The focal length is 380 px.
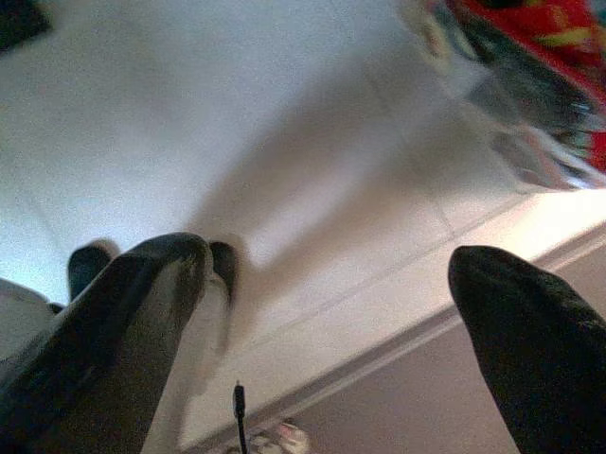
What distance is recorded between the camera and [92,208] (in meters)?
0.614

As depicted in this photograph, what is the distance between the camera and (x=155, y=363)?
74mm

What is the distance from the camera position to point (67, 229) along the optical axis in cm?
62.1

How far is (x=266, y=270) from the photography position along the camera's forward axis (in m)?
0.646

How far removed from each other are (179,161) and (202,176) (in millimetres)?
42

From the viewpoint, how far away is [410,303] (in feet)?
2.162

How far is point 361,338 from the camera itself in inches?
26.67

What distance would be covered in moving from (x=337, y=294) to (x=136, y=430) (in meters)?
0.607

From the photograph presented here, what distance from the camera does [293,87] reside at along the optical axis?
59.0cm

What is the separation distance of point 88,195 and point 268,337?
380 millimetres

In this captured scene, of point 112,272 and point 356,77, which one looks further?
point 356,77

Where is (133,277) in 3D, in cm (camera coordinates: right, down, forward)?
(-3.1, 1.0, 7.0)

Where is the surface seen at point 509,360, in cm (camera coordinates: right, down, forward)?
(4.2, 2.8, 7.9)

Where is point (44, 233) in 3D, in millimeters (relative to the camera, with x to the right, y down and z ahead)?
(-423, 17, 622)

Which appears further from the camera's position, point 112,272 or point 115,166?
point 115,166

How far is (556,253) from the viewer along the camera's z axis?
64.7 cm

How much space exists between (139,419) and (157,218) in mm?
584

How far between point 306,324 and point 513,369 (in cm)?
61.6

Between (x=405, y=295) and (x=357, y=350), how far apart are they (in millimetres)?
130

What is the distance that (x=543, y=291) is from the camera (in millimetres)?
72

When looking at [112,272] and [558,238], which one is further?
[558,238]
